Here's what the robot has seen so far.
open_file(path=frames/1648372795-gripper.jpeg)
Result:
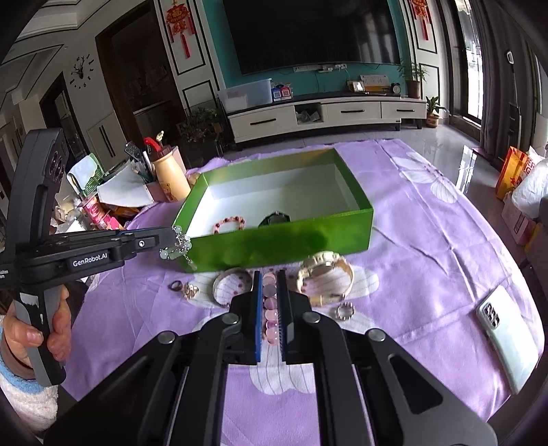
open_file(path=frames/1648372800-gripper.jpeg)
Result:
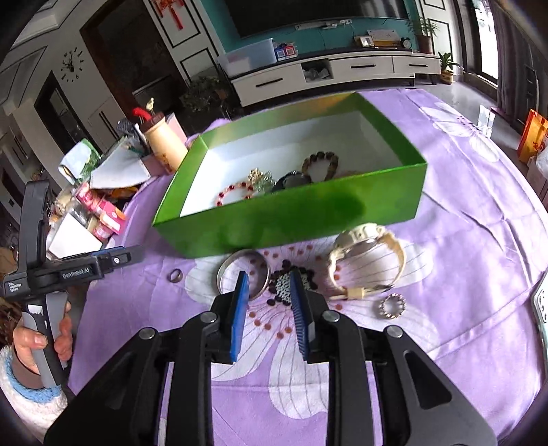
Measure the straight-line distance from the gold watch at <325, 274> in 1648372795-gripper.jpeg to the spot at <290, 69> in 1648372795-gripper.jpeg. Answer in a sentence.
That's roughly 2099 millimetres.

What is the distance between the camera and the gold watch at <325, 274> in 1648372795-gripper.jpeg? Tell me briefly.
Roughly 261 millimetres from the viewpoint.

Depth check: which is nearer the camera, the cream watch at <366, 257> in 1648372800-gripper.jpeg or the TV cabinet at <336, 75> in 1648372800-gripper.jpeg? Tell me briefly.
the cream watch

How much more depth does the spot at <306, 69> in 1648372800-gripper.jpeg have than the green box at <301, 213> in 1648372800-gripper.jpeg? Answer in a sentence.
The spot at <306, 69> in 1648372800-gripper.jpeg sits 1270 millimetres further back.

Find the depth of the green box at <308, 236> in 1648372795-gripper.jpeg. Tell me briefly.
Roughly 252 millimetres.

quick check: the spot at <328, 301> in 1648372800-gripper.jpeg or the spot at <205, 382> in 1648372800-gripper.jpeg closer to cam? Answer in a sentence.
The spot at <205, 382> in 1648372800-gripper.jpeg is closer to the camera.

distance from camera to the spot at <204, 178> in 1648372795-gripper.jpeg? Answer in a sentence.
The camera is 422 millimetres from the spot at <204, 178> in 1648372795-gripper.jpeg.

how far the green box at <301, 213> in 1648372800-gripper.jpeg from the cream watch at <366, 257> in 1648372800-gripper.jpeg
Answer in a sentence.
I'd say 76 millimetres.

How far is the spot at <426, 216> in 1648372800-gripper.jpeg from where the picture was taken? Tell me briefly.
Close to 182 millimetres.

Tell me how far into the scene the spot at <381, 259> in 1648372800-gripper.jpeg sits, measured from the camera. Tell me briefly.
Estimated at 176 millimetres.

